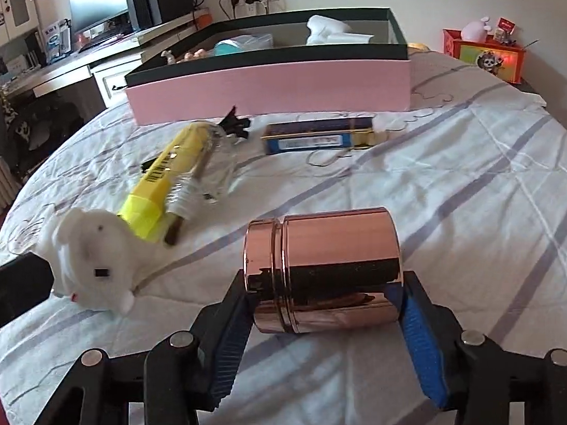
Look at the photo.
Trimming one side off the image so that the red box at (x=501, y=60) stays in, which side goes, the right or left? Left.
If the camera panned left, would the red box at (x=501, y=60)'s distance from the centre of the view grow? Yes.
